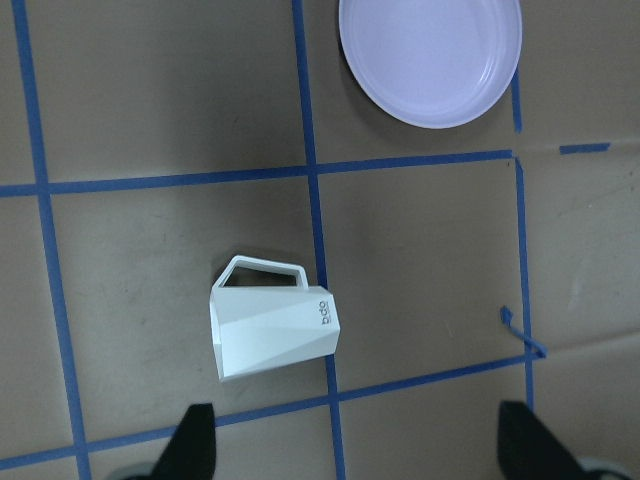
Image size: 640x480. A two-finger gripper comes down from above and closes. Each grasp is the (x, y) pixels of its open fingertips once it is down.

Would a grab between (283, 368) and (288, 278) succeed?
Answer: Yes

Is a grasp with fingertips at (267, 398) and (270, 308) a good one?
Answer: No

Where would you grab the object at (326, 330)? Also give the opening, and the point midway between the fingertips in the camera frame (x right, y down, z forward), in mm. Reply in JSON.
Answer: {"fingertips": [[271, 372], [274, 277]], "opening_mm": 87, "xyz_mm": [-46, 78, 416]}

